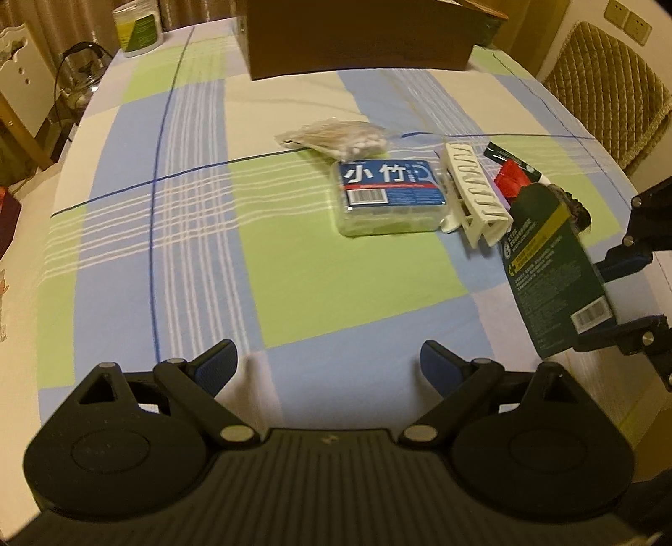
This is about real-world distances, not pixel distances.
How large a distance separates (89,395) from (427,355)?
136mm

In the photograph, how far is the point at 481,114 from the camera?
33.7 centimetres

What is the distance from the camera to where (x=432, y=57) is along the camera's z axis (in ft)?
1.195

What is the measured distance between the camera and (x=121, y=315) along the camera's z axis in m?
0.184

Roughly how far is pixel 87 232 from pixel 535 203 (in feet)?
1.144

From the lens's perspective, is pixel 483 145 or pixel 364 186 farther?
pixel 483 145

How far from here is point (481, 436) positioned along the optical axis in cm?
5.3

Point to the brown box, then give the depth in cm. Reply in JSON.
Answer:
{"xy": [357, 38], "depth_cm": 31.2}

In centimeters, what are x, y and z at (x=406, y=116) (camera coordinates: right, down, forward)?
(8.5, -16.9, 31.2)

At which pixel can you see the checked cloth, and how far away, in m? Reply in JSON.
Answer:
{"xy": [336, 294], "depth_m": 0.206}

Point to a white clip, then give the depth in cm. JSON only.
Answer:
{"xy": [474, 193], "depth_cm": 20.8}

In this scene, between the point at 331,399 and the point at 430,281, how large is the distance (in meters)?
0.107

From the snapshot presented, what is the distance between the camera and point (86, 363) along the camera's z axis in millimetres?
163

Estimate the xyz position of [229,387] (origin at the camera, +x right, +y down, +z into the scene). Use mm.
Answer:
(-60, 71, 171)

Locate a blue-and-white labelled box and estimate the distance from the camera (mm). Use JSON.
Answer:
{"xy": [388, 193], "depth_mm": 213}

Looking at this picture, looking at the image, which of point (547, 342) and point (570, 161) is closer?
point (547, 342)

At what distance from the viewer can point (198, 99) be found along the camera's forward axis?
0.304 metres

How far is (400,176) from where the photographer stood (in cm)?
22.3

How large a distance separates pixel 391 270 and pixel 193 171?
0.188m

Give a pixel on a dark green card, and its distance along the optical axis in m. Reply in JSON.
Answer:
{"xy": [554, 269], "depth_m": 0.157}

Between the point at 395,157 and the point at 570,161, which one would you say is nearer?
the point at 395,157

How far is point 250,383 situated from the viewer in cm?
17.3
